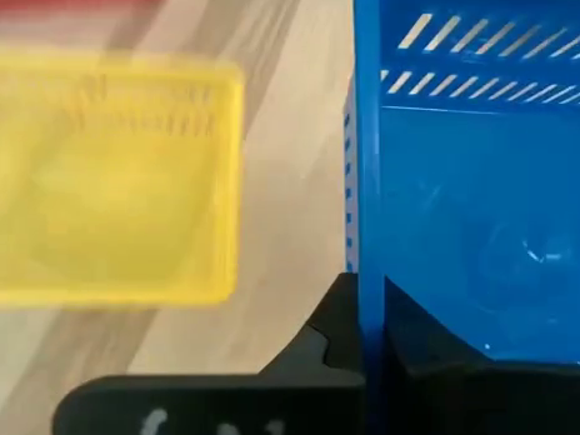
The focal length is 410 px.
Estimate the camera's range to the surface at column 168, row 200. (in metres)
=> about 0.233 metres
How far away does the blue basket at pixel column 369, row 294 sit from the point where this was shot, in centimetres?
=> about 7.6 centimetres
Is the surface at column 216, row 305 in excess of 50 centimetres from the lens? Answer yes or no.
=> no
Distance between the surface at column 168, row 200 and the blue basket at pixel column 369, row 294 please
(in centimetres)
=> about 18.0 centimetres
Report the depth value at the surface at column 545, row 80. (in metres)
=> about 0.150 metres
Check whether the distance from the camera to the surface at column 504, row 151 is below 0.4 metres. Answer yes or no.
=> yes
